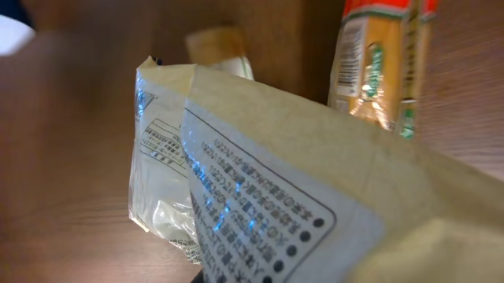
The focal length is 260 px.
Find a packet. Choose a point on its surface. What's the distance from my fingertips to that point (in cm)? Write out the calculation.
Where the fingertips would meet: at (249, 234), depth ≈ 9.5 cm
Packet: at (376, 71), depth ≈ 15.3 cm
Forward = object depth - fingertip depth = 15.3 - 9.5 = 5.8 cm
Right of the fingertips ≈ 7.7 cm
Down from the fingertips ≈ -7.6 cm
Distance = √(forward² + right² + down²) = √(5.8² + 7.7² + (-7.6)²) = 12.3 cm
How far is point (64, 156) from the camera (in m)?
0.375
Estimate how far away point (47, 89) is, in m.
0.361
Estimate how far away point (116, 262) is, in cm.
38.0
